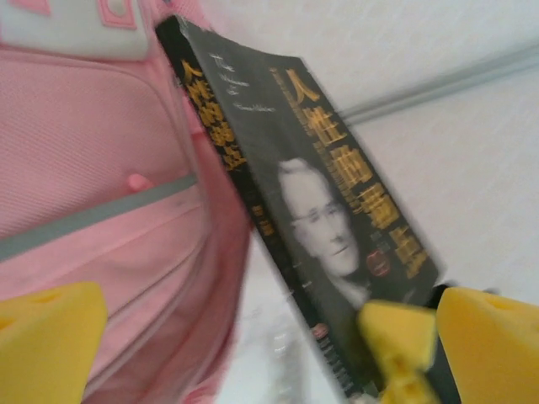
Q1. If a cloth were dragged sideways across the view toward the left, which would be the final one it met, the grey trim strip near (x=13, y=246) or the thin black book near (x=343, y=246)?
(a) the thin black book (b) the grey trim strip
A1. b

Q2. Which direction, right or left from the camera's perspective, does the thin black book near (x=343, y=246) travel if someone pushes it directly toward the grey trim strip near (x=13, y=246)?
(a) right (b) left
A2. b

